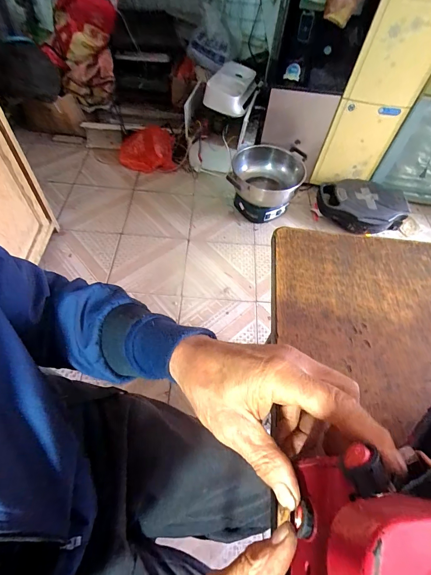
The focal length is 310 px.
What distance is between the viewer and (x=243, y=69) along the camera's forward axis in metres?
1.553

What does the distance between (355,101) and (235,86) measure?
0.534 m

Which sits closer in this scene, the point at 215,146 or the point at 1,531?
the point at 1,531

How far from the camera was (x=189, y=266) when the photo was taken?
1.309m

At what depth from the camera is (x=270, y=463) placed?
0.207 meters

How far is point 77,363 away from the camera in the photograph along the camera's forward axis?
0.334 metres

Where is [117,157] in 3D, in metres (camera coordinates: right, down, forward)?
(-0.547, -0.722, 1.732)

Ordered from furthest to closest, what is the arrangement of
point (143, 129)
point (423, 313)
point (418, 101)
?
point (143, 129) > point (418, 101) > point (423, 313)

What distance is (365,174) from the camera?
5.249 feet

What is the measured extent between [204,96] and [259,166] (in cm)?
39.6

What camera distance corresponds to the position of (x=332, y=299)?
0.329 m

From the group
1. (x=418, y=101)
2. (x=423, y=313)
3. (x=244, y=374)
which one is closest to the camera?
(x=244, y=374)

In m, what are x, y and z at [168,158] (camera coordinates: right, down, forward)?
(-0.248, -0.687, 1.658)

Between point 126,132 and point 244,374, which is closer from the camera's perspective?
point 244,374

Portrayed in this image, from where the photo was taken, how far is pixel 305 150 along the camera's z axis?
150.8cm

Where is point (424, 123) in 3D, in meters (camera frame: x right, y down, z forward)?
(0.960, -0.751, 1.430)

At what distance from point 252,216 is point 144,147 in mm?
682

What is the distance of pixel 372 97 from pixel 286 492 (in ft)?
5.055

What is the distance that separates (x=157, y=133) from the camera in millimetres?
1619

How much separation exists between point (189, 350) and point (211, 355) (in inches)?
0.90

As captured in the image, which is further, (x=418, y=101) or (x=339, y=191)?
(x=339, y=191)

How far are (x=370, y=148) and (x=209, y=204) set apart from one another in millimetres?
817

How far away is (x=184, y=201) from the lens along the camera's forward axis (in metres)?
1.615
